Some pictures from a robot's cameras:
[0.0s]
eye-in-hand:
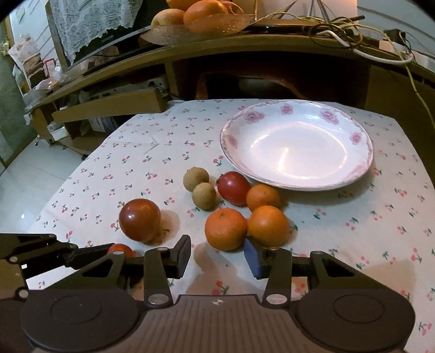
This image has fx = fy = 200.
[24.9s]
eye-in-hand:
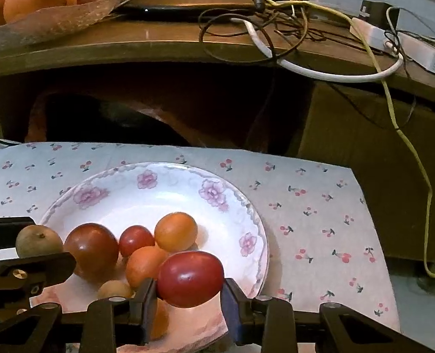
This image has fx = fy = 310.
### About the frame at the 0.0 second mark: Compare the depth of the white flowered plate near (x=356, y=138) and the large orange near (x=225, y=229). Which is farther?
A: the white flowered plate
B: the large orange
A: the white flowered plate

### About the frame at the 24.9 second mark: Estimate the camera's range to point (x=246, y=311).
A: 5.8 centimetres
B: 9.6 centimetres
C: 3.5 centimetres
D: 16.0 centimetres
B: 9.6 centimetres

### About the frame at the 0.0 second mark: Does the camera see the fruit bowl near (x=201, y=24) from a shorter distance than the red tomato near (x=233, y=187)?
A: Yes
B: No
B: No

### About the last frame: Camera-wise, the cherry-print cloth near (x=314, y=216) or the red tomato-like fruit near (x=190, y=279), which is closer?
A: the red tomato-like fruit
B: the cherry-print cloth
A: the red tomato-like fruit

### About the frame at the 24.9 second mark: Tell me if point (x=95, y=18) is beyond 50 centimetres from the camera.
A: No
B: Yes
A: No

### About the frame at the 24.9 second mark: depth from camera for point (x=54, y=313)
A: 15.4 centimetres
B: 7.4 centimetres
B: 7.4 centimetres

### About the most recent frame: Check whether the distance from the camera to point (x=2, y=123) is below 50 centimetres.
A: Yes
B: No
A: Yes

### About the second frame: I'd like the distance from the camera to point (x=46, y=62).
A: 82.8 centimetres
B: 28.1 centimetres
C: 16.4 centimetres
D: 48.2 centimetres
B: 28.1 centimetres

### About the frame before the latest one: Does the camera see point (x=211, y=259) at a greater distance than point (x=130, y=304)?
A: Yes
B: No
A: Yes

